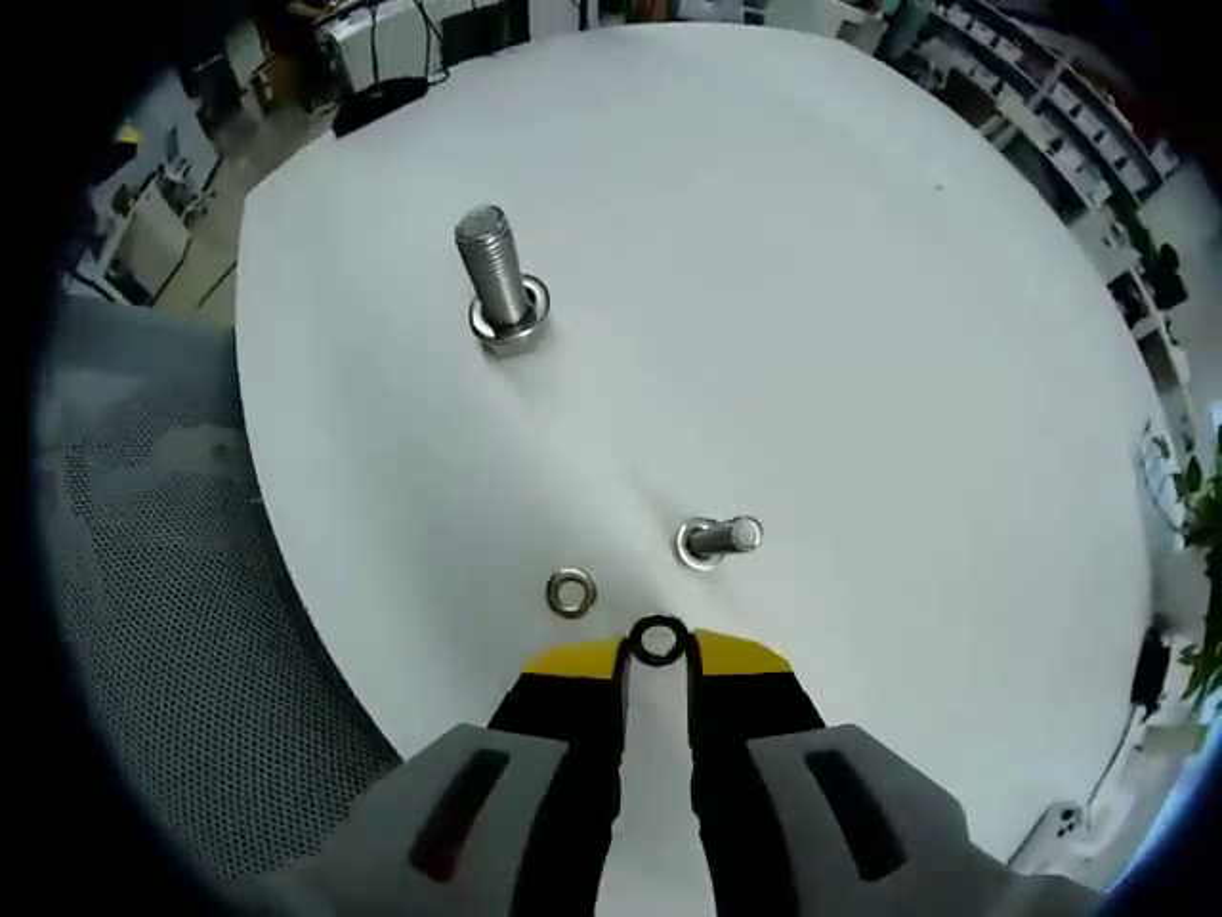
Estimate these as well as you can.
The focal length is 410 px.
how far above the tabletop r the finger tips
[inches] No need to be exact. The fingertips are 1 in off the tabletop.
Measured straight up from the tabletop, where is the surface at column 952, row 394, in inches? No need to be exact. The surface at column 952, row 394 is 0 in above the tabletop.
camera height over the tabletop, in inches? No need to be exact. The lens's height over the tabletop is 6 in.
